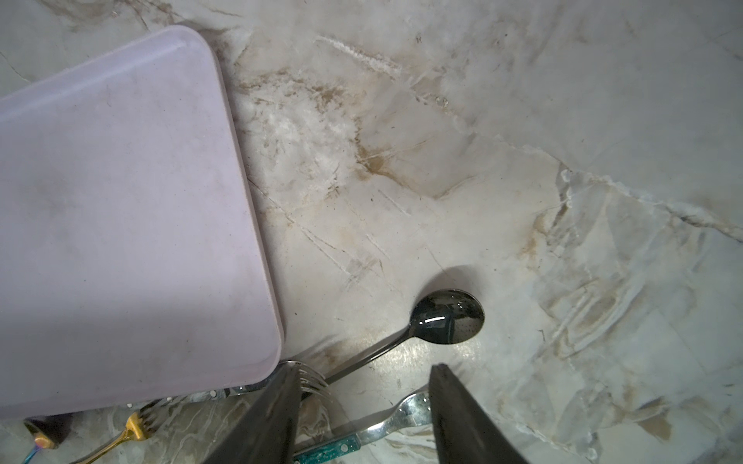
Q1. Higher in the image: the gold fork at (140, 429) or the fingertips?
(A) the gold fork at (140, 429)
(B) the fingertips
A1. B

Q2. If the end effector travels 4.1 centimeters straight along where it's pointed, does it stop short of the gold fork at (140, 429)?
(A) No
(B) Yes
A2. B

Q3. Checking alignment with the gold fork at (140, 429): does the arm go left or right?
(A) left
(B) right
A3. A

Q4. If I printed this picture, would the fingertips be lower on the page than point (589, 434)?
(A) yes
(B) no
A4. B

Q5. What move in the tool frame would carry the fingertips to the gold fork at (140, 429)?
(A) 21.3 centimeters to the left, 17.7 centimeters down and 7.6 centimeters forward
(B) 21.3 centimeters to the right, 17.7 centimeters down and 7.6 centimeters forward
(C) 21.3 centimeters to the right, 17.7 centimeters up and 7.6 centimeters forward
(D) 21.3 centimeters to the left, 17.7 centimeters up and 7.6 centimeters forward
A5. A

